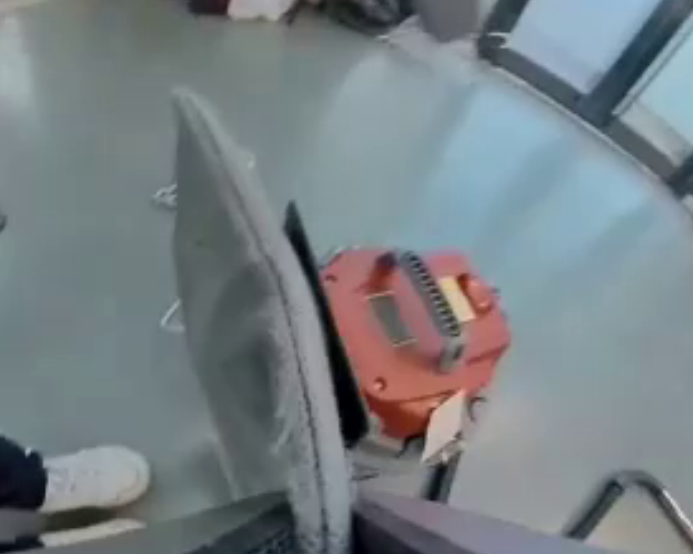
Tell me the distance from the camera to point (x=403, y=61). Measure in meters.
Answer: 1.822 meters
Tell me the distance from the camera to point (x=36, y=517). Measure in meters.
Answer: 0.481 meters
Tell me the distance from the camera to point (x=112, y=469). Measure in meters.
Answer: 0.528 meters
Tell me the distance from the camera to point (x=385, y=236). Measure in meters.
Answer: 1.101 meters
